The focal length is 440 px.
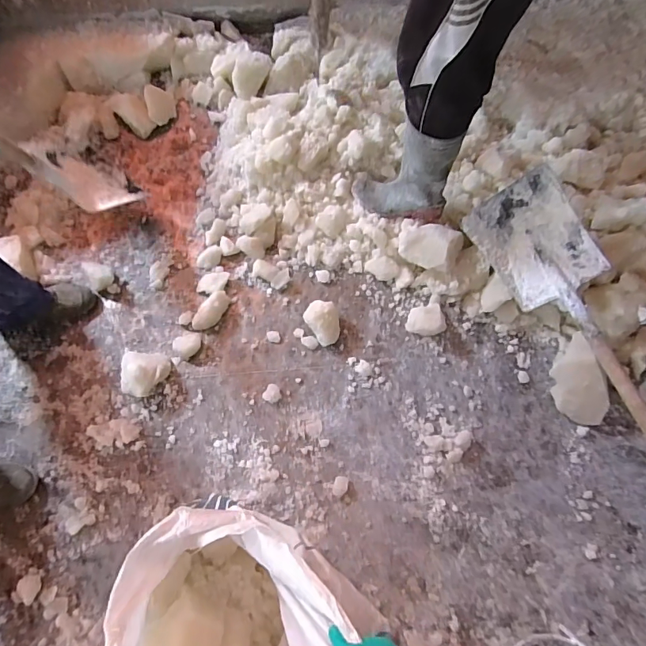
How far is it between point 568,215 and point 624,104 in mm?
555

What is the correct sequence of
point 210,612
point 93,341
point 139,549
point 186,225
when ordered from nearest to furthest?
point 139,549 → point 210,612 → point 93,341 → point 186,225

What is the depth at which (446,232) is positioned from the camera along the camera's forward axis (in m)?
1.182

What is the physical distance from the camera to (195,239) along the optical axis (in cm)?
133.4

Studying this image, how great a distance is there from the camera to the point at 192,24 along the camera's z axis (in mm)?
1459

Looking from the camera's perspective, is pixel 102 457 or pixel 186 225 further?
pixel 186 225

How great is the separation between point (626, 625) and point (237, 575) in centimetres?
85.9

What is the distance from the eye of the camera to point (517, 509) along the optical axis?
41.61 inches

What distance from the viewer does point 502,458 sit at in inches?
43.40

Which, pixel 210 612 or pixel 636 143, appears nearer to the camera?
pixel 210 612

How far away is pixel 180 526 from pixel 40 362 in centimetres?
75.9

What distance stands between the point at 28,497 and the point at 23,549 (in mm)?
111

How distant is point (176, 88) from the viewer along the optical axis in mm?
1484

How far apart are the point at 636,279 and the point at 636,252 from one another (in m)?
0.078

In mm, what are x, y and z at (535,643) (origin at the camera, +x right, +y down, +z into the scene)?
(455, 686, 946)

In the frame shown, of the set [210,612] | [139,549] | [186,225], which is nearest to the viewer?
[139,549]

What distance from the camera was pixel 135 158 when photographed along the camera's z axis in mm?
1427

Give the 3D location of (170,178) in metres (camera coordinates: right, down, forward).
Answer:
(-0.485, -0.459, 1.405)

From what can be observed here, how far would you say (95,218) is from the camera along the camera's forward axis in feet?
4.464

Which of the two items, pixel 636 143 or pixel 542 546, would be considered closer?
pixel 542 546

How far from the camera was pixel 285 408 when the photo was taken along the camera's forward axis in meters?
1.132

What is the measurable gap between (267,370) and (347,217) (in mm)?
498

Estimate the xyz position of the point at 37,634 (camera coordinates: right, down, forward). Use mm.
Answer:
(-612, 668, 947)
